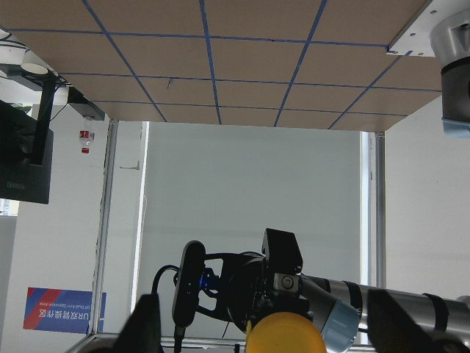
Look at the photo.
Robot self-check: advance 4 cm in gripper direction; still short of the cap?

Yes

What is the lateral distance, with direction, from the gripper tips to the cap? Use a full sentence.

The left-right offset of the cap with respect to the end effector is 2.0 cm to the right.

